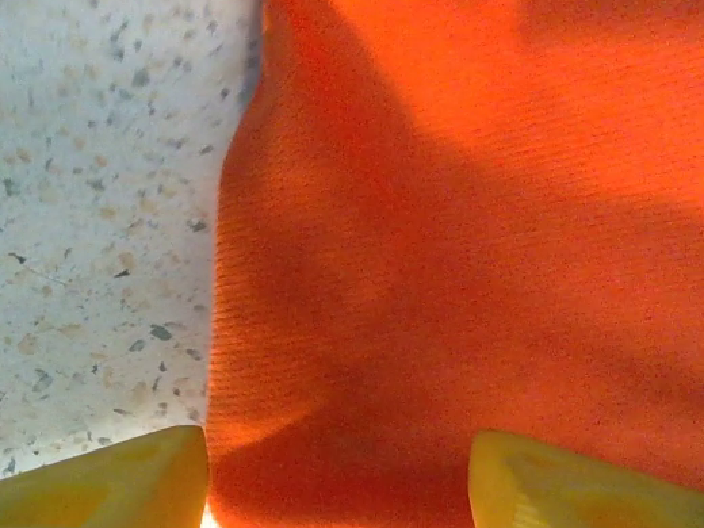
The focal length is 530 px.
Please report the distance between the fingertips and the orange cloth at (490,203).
65mm.
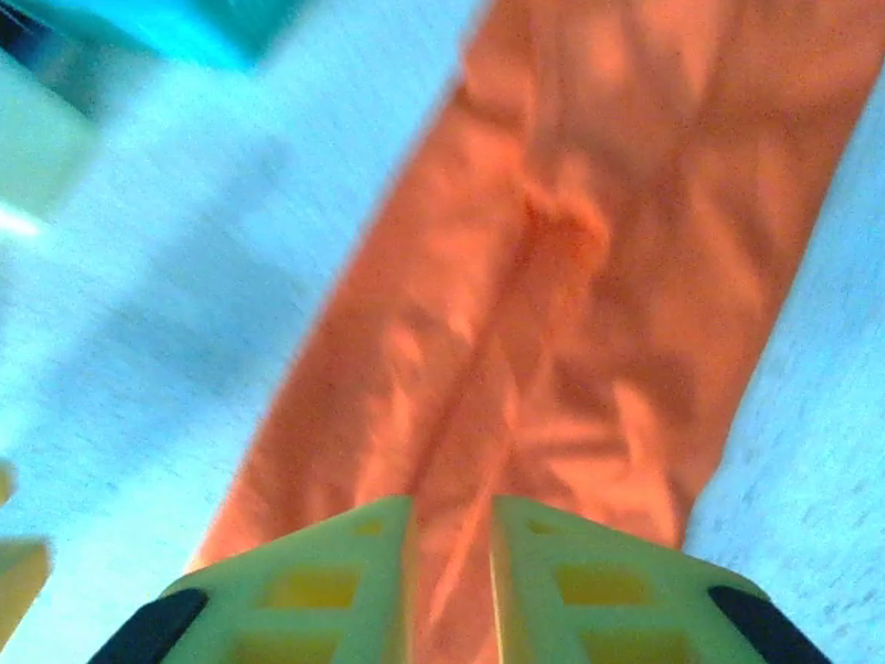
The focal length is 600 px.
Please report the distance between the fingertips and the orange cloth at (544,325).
227mm.
